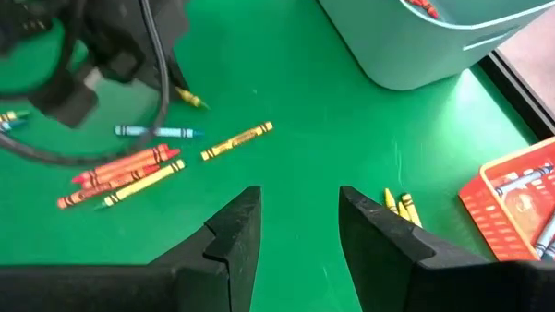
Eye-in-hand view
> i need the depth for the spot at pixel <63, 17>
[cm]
approx. 20.2 centimeters
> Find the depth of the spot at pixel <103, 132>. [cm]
approx. 30.4 centimeters
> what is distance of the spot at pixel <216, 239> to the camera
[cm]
approx. 6.8 centimeters
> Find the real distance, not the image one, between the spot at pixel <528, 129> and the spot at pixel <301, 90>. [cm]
approx. 27.1 centimeters
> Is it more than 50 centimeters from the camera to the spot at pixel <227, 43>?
no
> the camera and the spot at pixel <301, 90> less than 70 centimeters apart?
yes
